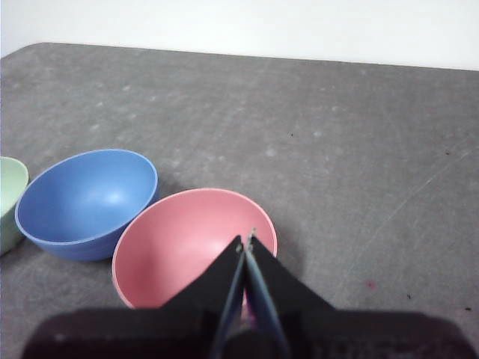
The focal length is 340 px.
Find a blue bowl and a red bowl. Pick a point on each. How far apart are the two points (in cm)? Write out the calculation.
Blue bowl: at (86, 197), depth ~ 43.4 cm
Red bowl: at (183, 250), depth ~ 37.3 cm
Gap in the image plane ~ 14.6 cm
Depth gap = 43.4 - 37.3 = 6.1 cm
Straight-line distance = sqrt(gap in the image plane**2 + depth gap**2) = sqrt(14.6**2 + 6.1**2) = 15.8 cm
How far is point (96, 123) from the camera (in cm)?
60.8
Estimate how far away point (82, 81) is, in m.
0.736
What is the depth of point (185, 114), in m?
0.612
